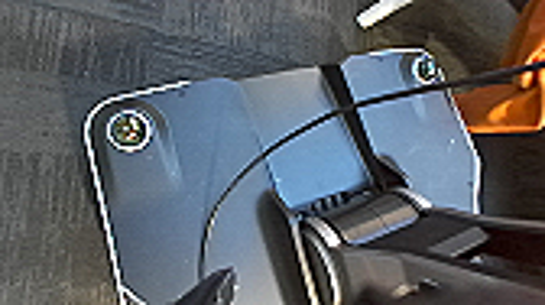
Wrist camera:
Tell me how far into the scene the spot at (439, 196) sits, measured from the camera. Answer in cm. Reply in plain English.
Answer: I'd say 51.4 cm.
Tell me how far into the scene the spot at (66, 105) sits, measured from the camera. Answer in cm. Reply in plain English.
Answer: I'd say 60.0 cm.
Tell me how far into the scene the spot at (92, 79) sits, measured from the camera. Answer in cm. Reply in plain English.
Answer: I'd say 62.0 cm.
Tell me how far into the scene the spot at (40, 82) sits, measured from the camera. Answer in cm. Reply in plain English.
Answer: I'd say 58.8 cm.
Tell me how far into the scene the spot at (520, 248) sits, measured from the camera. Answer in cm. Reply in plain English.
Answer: I'd say 24.1 cm.
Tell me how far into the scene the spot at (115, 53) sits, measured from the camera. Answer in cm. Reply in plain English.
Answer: I'd say 64.0 cm.
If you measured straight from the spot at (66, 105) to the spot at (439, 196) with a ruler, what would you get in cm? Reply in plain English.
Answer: Approximately 74.9 cm.
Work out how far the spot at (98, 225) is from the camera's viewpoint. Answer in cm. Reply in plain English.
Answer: Close to 60.3 cm.
